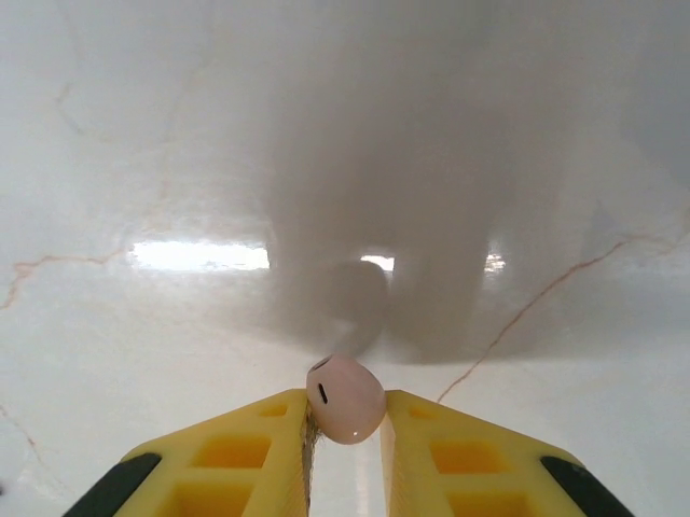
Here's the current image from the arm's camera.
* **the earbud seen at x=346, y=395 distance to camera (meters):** 0.08
